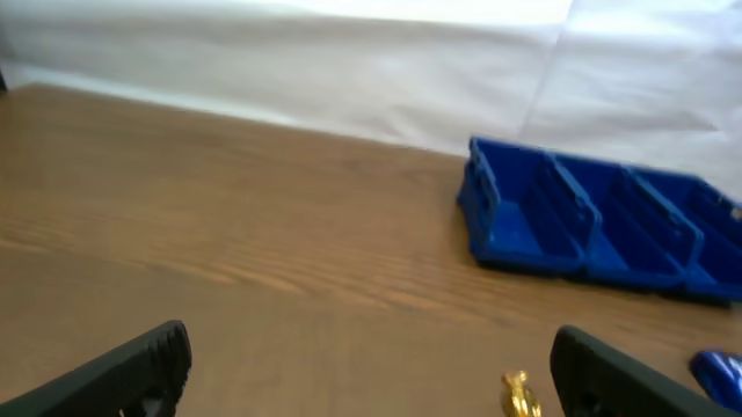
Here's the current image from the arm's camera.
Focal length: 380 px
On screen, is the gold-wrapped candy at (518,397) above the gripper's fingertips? no
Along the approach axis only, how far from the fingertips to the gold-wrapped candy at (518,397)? roughly 11 centimetres
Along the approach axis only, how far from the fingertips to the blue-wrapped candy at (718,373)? roughly 15 centimetres
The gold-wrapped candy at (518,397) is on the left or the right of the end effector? right
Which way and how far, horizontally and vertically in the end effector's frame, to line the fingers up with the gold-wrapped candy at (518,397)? 10 centimetres right, 16 centimetres down
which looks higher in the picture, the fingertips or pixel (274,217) pixel (274,217)
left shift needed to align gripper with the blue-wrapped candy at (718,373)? no
